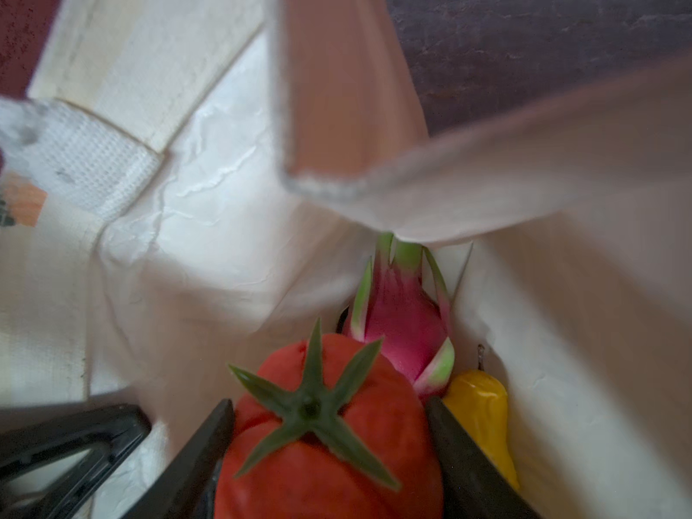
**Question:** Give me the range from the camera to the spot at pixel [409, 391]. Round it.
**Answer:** 9 cm

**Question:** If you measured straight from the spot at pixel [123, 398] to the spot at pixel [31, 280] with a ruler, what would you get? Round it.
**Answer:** 5 cm

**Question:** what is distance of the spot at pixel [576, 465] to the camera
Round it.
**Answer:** 16 cm

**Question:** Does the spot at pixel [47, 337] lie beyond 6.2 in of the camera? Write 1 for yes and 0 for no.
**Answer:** 0

